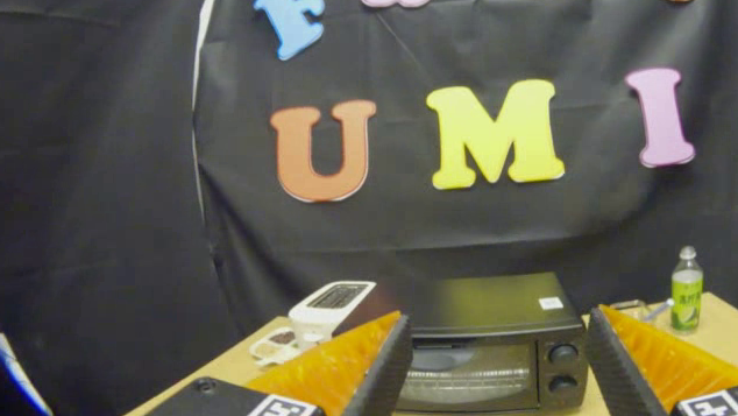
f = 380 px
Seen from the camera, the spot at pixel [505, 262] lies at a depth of 0.836 m.
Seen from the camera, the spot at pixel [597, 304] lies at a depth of 0.758 m.
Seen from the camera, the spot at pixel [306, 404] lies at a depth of 0.084 m.
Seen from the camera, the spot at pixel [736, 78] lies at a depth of 0.543 m.
